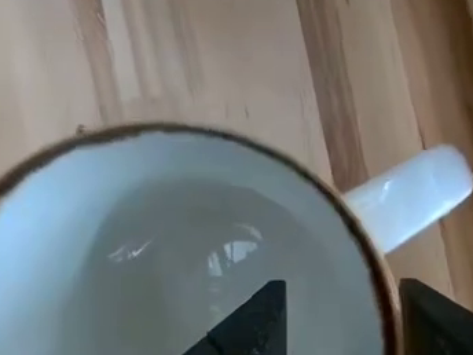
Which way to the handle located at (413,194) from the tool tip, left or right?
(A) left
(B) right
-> (B) right
